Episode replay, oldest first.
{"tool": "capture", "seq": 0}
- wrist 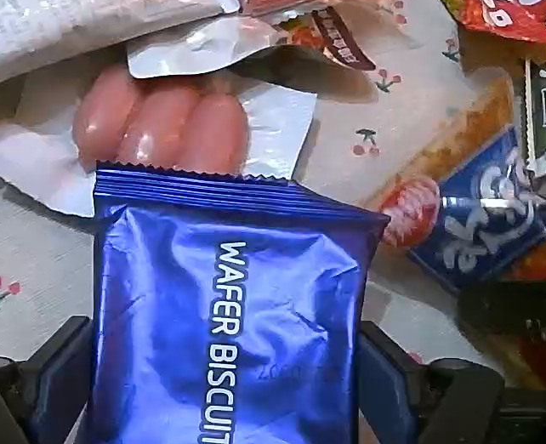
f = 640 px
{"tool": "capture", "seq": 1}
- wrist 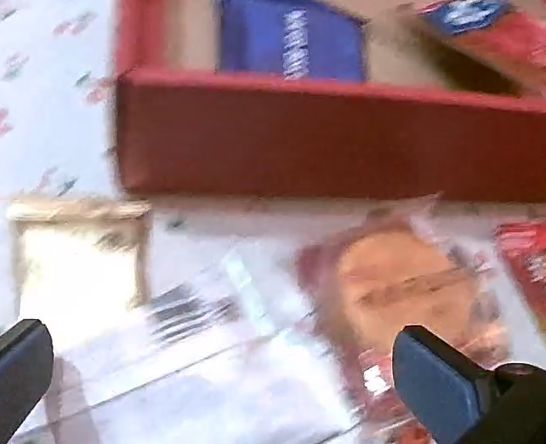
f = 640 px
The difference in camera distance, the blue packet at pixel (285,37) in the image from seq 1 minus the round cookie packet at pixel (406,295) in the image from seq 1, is six centimetres.
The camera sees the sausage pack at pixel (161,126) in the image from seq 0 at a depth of eighteen centimetres.
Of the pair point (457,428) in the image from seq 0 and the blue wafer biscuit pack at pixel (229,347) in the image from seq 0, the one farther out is the blue wafer biscuit pack at pixel (229,347) in the image from seq 0.
